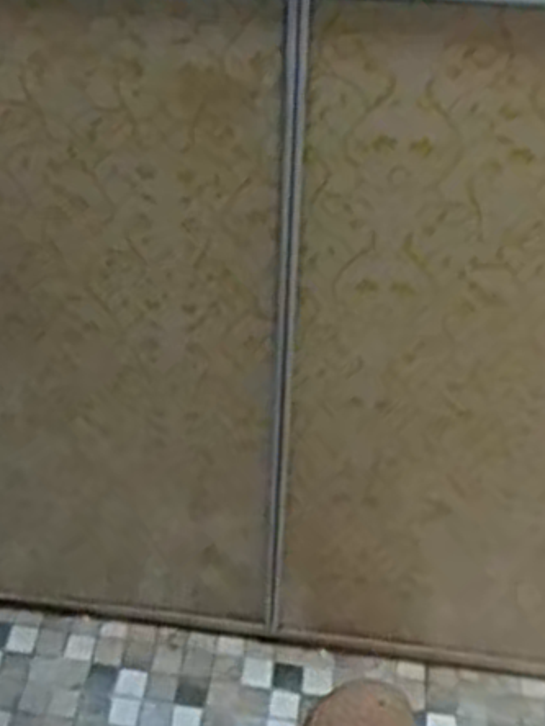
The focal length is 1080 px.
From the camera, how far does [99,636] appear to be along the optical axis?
3.688 feet

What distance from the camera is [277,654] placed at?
3.655 ft

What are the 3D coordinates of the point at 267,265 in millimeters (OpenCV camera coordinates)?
(-4, -67, 740)

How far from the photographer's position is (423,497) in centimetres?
90.9

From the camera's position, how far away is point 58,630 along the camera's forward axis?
1130 millimetres

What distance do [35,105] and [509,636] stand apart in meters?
0.689

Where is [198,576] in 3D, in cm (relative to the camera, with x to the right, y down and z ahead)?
(-7.2, 20.4, 106.6)

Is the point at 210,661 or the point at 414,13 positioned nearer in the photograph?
the point at 414,13

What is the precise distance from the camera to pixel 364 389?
32.36 inches

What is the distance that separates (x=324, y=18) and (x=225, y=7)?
0.057 metres

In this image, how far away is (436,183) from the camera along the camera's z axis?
0.675m

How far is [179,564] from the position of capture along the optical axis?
1062 mm

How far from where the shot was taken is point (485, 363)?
0.787 metres

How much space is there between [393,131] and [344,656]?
633 mm

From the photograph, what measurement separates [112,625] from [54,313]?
1.487 ft

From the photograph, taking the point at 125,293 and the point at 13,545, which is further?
the point at 13,545

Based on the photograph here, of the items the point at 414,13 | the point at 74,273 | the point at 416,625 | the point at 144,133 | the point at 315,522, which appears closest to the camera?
the point at 414,13

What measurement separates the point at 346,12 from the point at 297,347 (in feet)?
0.897

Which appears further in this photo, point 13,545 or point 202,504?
point 13,545

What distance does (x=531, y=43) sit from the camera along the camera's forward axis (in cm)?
60.1

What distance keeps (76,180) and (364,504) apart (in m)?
0.384

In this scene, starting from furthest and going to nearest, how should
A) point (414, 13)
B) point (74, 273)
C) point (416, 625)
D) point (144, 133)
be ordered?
point (416, 625), point (74, 273), point (144, 133), point (414, 13)

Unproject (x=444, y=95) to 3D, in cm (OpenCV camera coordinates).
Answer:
(10.0, -15.6, 62.7)
